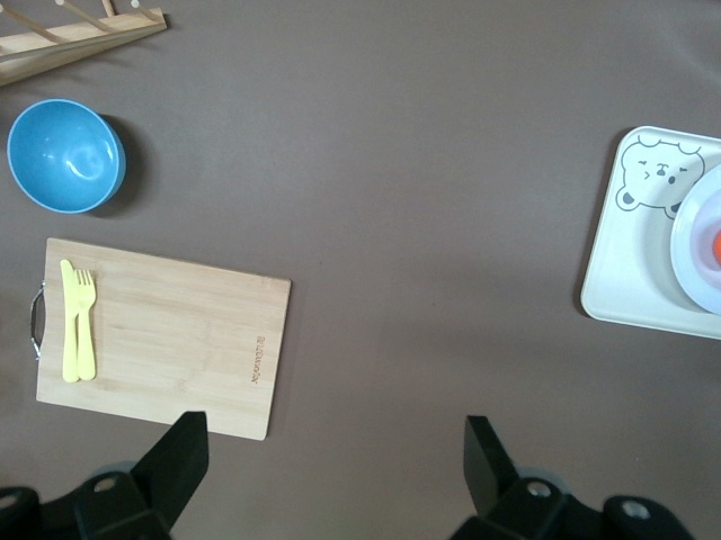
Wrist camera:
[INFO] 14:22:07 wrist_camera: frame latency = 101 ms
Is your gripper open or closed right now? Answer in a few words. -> It is open.
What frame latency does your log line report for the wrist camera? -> The log reports a frame latency of 101 ms.
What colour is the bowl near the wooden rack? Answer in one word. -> Blue
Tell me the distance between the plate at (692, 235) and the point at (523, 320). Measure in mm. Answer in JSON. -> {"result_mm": 256}
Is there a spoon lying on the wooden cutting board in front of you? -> No, there isn't.
